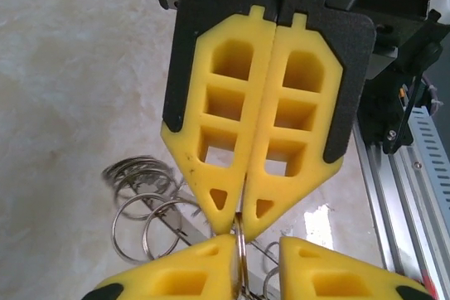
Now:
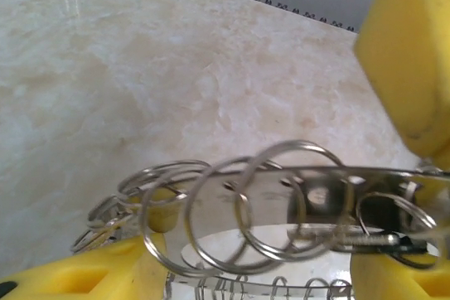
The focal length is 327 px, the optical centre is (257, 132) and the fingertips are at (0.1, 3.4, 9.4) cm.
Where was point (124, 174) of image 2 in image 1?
[62, 185]
